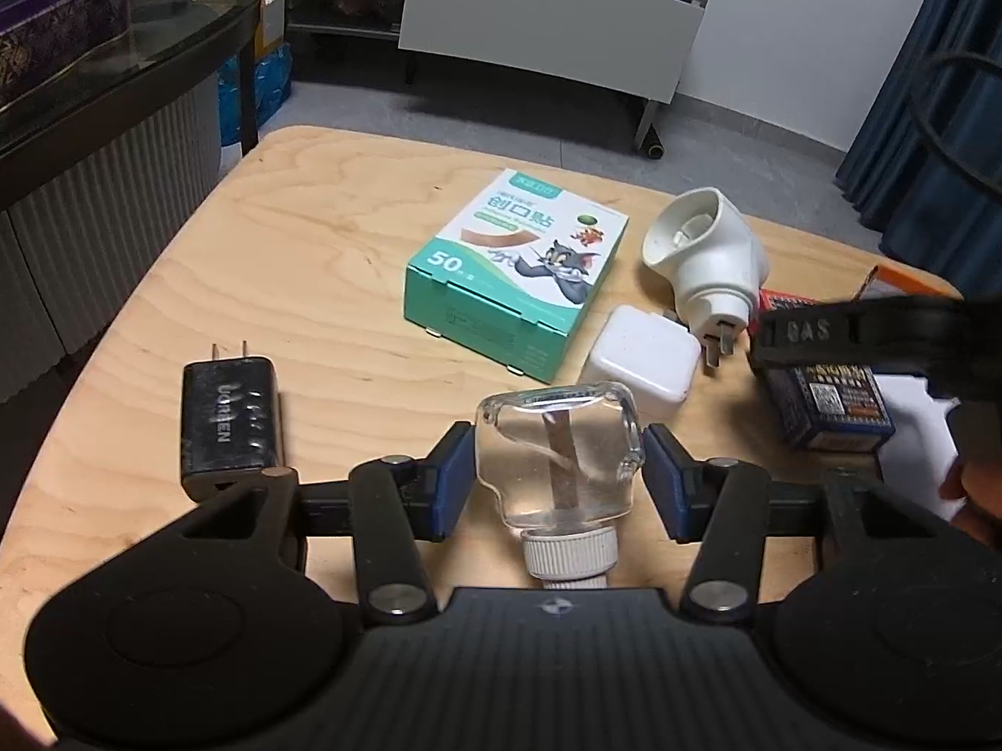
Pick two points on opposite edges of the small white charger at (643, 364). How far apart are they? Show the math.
Actual size ≈ 4.1 cm
Edge pixels: (596, 337), (689, 391)
Size in pixels = √((689 − 596)² + (391 − 337)²) = 108 px
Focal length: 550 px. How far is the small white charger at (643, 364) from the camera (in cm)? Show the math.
Distance from the camera = focal length × actual size ÷ size in pixels = 550 × 4.1 ÷ 108 = 20.9 cm
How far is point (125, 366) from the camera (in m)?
0.168
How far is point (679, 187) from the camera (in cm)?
125.4
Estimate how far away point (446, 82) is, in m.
1.359
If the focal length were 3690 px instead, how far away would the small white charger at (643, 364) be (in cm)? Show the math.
Distance from the camera = focal length × actual size ÷ size in pixels = 3690 × 4.1 ÷ 108 = 140.1 cm
